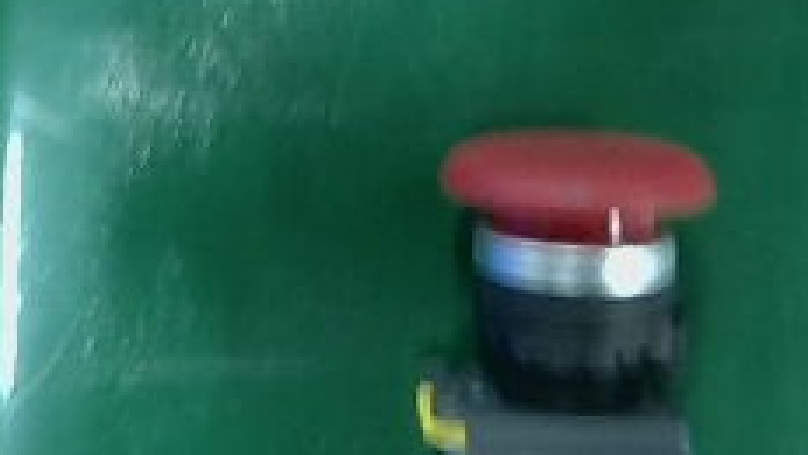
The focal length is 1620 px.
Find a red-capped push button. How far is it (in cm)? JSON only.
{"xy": [543, 183], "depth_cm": 24.7}
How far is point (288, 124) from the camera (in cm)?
26.0
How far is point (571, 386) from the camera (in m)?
0.249
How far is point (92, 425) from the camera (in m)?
0.267
